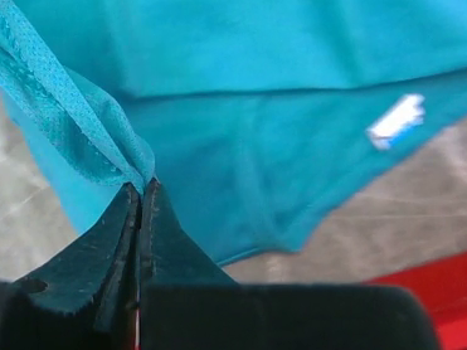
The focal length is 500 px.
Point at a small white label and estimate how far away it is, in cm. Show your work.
Pixel: (407, 113)
Edge pixels: (374, 145), (424, 99)
Span in pixels = √((424 - 374)² + (145 - 99)²) = 68 px
Real span ≈ 3.4 cm
Depth = focal length · real span / span in pixels = 500 · 3.4 / 68 = 25.0 cm
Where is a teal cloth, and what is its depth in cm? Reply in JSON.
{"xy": [196, 10], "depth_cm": 24.2}
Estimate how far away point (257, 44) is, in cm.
24.3
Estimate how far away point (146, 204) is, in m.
0.123
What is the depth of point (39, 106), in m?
0.152
